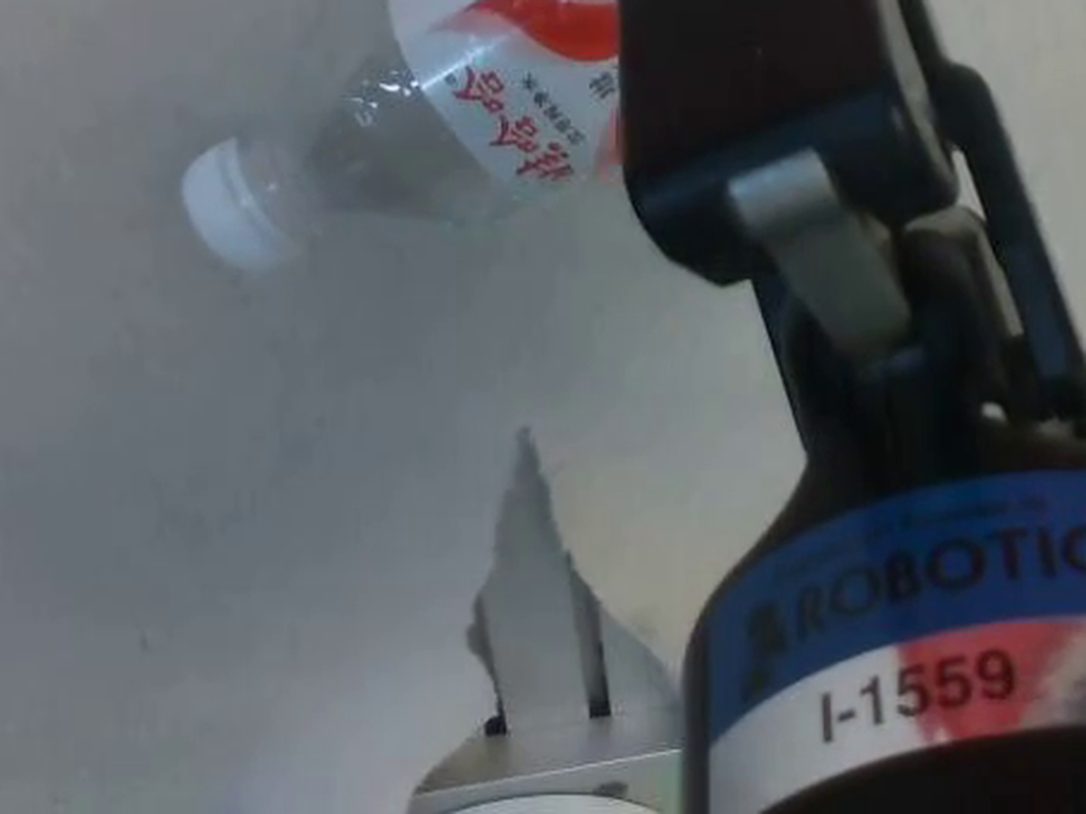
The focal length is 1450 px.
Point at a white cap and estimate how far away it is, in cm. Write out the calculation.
Location: (227, 216)
Edge pixels: (198, 156), (271, 271)
Size in the image = sqrt((271 - 198)**2 + (271 - 156)**2) = 136 px
True size ~ 3.1 cm
Depth = focal length * true size / size in the image = 1450 * 3.1 / 136 = 33.1 cm
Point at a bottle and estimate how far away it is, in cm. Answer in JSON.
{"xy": [480, 111], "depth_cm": 30.4}
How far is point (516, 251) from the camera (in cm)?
40.9
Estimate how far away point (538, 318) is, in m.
0.426
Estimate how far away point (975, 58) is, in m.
0.395
